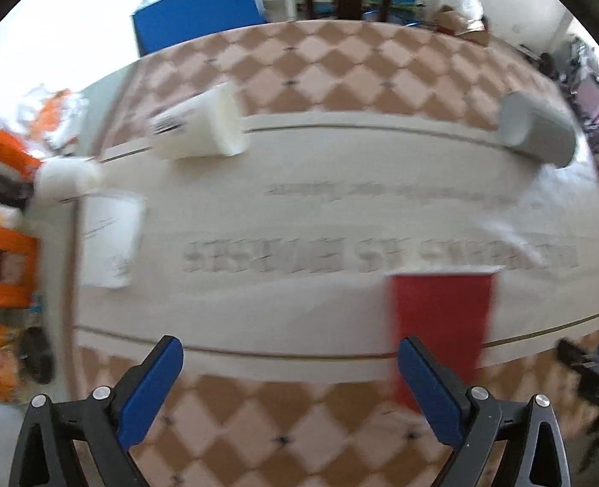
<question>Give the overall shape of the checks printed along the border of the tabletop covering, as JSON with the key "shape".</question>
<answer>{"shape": "diamond"}</answer>
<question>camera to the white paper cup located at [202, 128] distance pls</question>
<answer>209 millimetres.</answer>
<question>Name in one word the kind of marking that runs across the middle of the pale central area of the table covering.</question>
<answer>Lettering</answer>
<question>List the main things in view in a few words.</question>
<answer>Red cup, several white or grey cups, patterned table covering, gripper fingers</answer>
